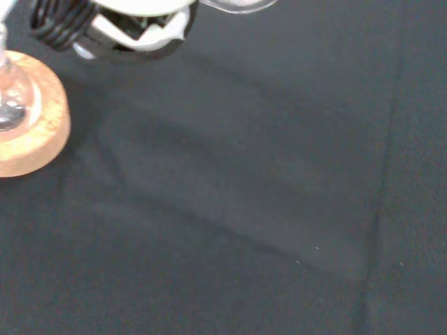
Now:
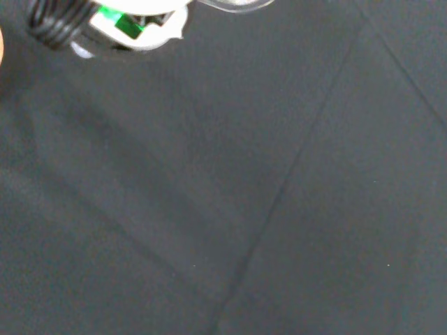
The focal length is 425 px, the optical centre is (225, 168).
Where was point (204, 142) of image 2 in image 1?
[284, 118]
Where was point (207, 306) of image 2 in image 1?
[350, 285]
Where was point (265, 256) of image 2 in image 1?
[397, 216]
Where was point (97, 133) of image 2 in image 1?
[175, 144]
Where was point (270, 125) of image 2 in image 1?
[351, 79]
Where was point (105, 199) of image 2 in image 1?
[203, 204]
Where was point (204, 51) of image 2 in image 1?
[253, 33]
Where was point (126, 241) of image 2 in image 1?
[238, 238]
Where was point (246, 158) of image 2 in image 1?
[336, 120]
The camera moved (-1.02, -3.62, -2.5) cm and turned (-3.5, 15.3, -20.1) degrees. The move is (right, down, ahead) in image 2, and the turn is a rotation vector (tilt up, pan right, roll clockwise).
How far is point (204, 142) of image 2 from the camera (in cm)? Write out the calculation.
Same point in image 1: (284, 118)
Lens distortion: small
Corrected for the turn = (284, 118) rotated by (3.5, -15.3, 20.1) degrees = (190, 96)
Parallax in y = 96 − 142 = -46 px
Pixels from centre = 96 − 168 = -72 px
Depth = (focal length × move down − pixels from centre × move ahead) / parallax = (425 × (-3.62) − (-72) × (-2.5)) / (-46) = (-1538.5 − 180) / (-46) = -1718.5 / (-46) = 37.4 cm
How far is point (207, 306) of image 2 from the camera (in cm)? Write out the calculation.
Same point in image 1: (350, 285)
Lens distortion: small
Corrected for the turn = (350, 285) rotated by (3.5, -15.3, 20.1) degrees = (194, 270)
Parallax in y = 270 − 306 = -36 px
Pixels from centre = 270 − 168 = 102 px
Depth = (focal length × move down − pixels from centre × move ahead) / parallax = (425 × (-3.62) − 102 × (-2.5)) / (-36) = (-1538.5 − (-255)) / (-36) = -1283.5 / (-36) = 35.7 cm
